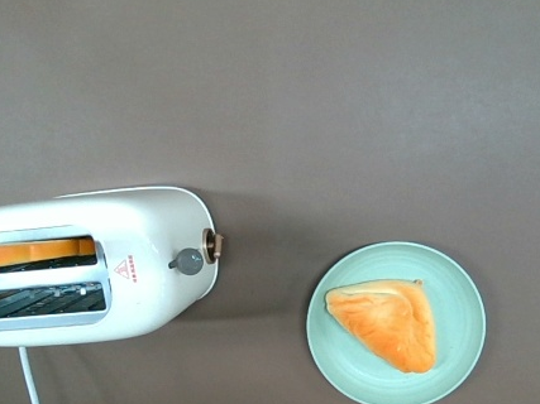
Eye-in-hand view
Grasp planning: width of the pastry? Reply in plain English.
100 millimetres
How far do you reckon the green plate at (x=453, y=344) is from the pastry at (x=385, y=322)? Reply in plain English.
That's roughly 97 millimetres.
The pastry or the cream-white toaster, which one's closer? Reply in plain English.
The cream-white toaster, I think.
